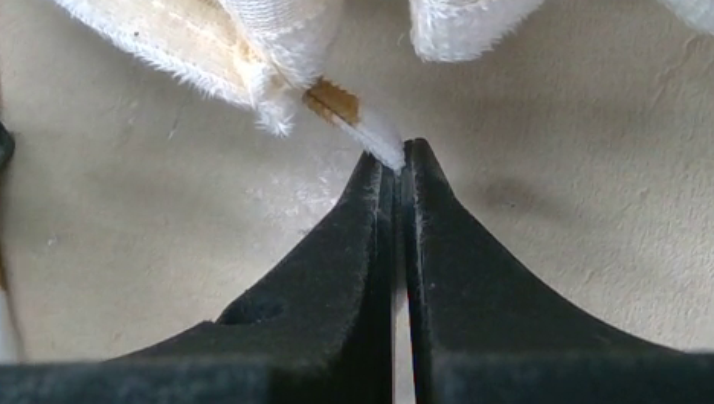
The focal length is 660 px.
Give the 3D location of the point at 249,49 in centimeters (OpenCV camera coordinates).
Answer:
(-1.6, -2.3, 10.2)

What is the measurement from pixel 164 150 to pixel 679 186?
156 mm

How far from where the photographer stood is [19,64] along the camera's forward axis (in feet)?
0.795

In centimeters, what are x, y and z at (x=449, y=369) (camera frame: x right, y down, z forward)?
(0.5, 0.9, 3.4)

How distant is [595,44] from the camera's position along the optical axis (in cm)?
17.0

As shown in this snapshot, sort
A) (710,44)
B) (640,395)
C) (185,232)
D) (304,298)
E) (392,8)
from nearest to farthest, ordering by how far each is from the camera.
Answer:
1. (640,395)
2. (304,298)
3. (710,44)
4. (392,8)
5. (185,232)

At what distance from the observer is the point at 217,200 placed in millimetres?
213

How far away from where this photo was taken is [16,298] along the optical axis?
9.19 inches

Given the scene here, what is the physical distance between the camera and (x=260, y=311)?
72 millimetres

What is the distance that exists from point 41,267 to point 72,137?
0.046 m

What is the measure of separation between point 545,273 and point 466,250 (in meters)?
0.101

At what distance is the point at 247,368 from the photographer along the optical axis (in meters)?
0.034

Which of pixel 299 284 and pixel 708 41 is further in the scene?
pixel 708 41

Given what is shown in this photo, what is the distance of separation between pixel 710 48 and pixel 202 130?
0.150 meters

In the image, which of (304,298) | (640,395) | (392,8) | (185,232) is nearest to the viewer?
(640,395)

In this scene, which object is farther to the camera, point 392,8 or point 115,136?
point 115,136

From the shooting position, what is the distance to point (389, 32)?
0.623 ft

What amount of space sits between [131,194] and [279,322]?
16.9 cm

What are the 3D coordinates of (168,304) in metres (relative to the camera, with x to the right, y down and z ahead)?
(-0.060, 0.033, 0.215)

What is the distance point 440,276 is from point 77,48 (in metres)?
0.202

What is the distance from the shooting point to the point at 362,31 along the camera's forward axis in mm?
193

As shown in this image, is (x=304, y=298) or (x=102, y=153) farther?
(x=102, y=153)

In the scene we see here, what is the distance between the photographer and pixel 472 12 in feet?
0.302
